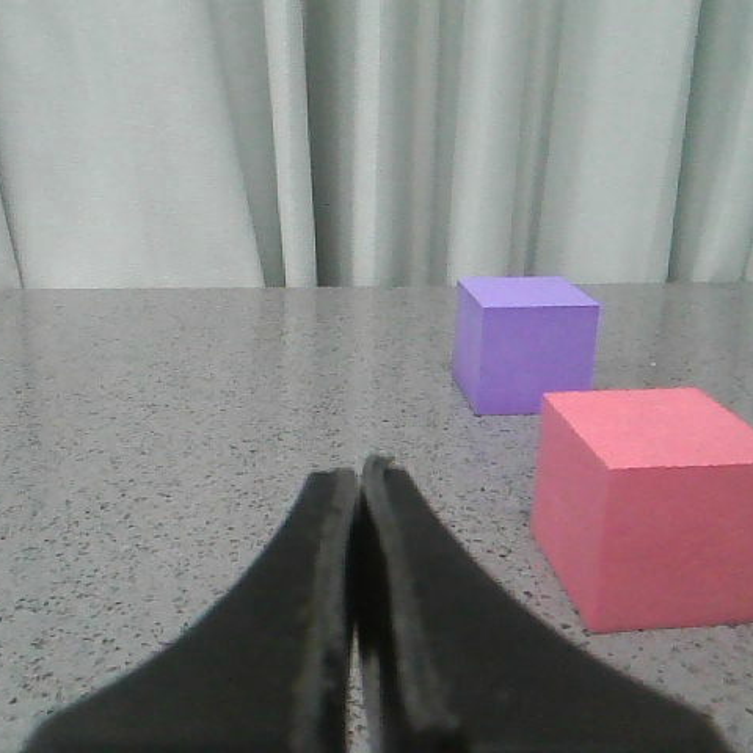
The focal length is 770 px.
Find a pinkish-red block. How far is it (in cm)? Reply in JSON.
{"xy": [662, 502], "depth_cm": 23.3}
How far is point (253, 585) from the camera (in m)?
0.083
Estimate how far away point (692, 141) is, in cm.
65.8
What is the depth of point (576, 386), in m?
0.402
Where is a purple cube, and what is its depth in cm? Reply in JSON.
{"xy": [527, 330], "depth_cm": 38.9}
